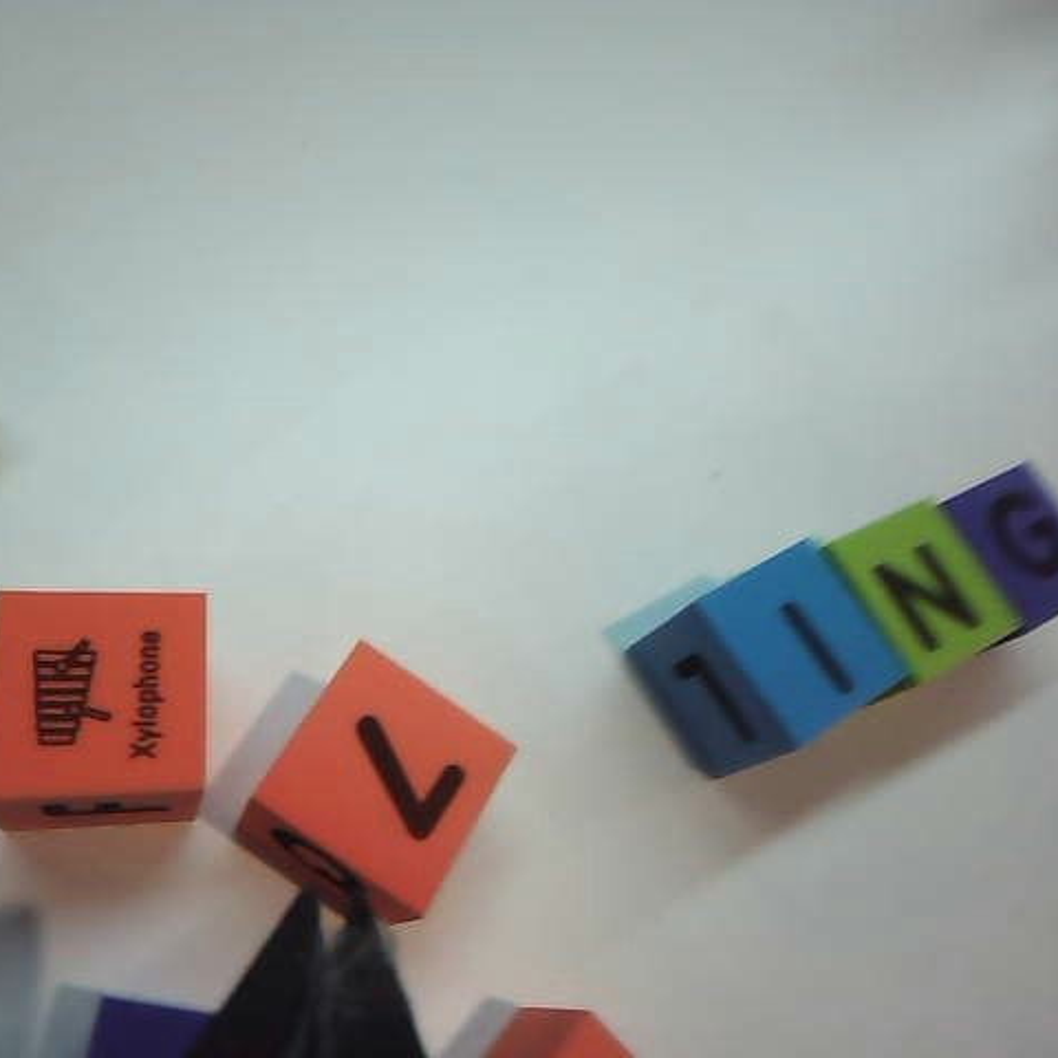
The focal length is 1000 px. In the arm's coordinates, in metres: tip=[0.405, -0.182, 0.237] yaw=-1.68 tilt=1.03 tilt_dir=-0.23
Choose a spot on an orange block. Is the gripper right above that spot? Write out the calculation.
Orange block: at (95, 673)
Where the gripper would land: (235, 1034)
Gap right in the image ≈ -0.045 m
Gap up in the image ≈ 0.074 m
Image right, in the arm's axes = (cos(yaw), sin(yaw)) = (cos(-1.68), sin(-1.68)) = (-0.109, -0.994)
Image up, in the arm's axes = (-sin(yaw), cos(yaw)) = (0.994, -0.109)
Move = gap right × image right + gap up × image up = -0.045 × (-0.109, -0.994) + 0.074 × (0.994, -0.109) = (0.078, 0.037) m
Goal = tip + move = (0.405, -0.182) + (0.078, 0.037) = (0.483, -0.145) m
Distance to move = √(0.078² + 0.037²) = 0.086 m
Lined up (within 0.02 m)? 0.086 ≥ 0.02, so no
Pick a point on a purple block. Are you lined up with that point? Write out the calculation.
Purple block: at (1008, 516)
Where the gripper would land: (235, 1034)
Gap right in the image ≈ 0.240 m
Gap up in the image ≈ 0.164 m
Image right, in the arm's axes = (cos(yaw), sin(yaw)) = (cos(-1.68), sin(-1.68)) = (-0.109, -0.994)
Image up, in the arm's axes = (-sin(yaw), cos(yaw)) = (0.994, -0.109)
Move = gap right × image right + gap up × image up = 0.240 × (-0.109, -0.994) + 0.164 × (0.994, -0.109) = (0.137, -0.256) m
Goal = tip + move = (0.405, -0.182) + (0.137, -0.256) = (0.542, -0.438) m
Distance to move = √(0.137² + (-0.256)²) = 0.290 m
Lined up (within 0.02 m)? 0.290 ≥ 0.02, so no
